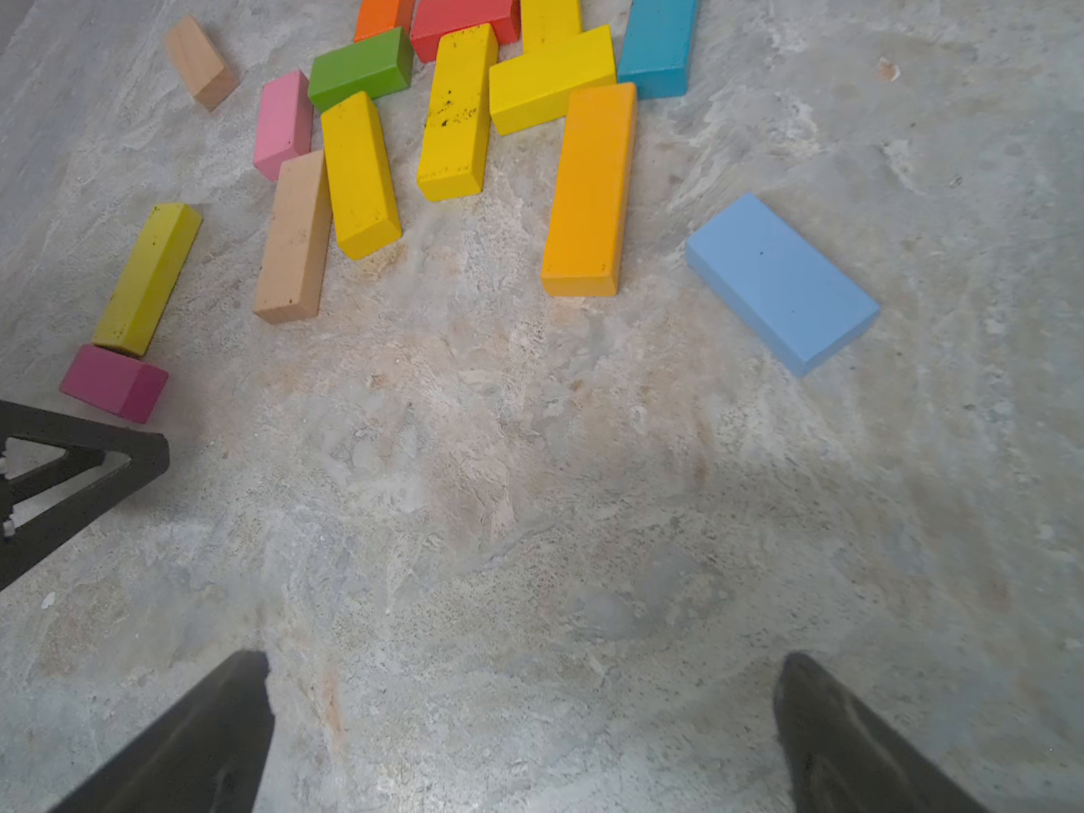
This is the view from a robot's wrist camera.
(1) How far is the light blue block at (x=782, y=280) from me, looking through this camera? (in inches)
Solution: 7.0 inches
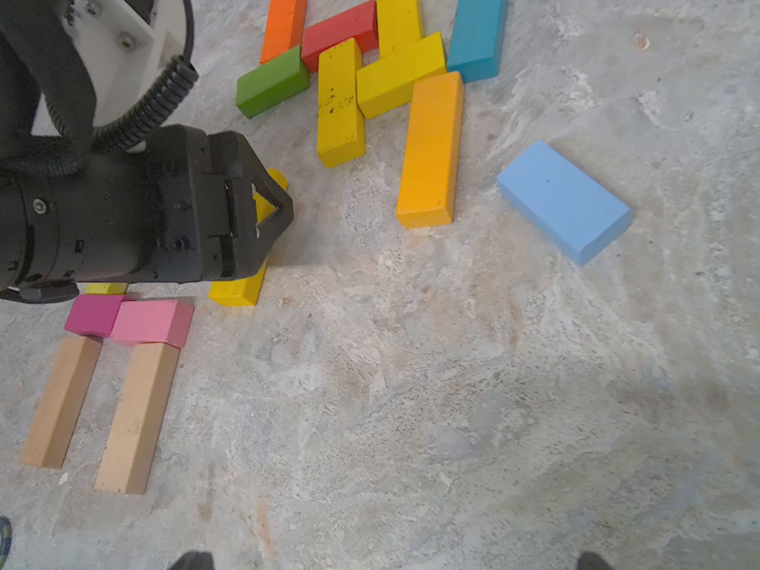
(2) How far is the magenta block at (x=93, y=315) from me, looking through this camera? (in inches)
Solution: 13.6 inches
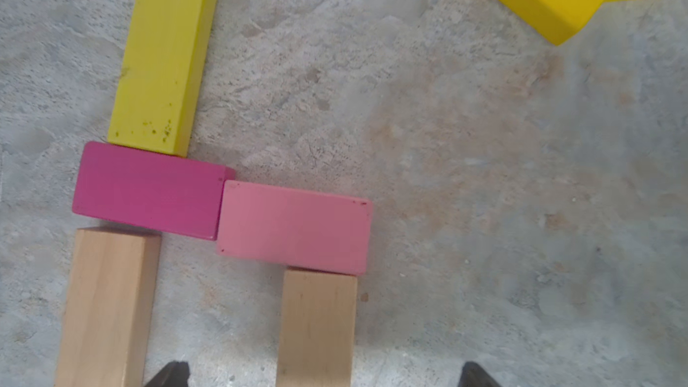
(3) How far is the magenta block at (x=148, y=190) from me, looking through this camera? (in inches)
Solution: 5.4 inches
